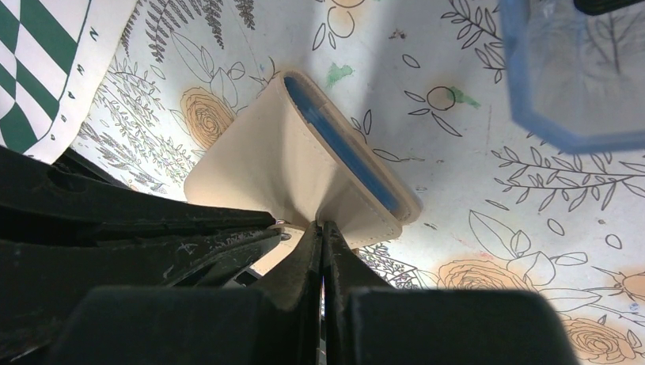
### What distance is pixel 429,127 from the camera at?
Estimated at 11 cm.

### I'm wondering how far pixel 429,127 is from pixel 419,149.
Looks like 1 cm.

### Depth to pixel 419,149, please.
It's roughly 12 cm from the lens.

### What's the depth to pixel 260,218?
14 cm or so.

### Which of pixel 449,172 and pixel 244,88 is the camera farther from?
Pixel 244,88 is farther.

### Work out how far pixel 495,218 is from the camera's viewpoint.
Somewhere near 12 cm.

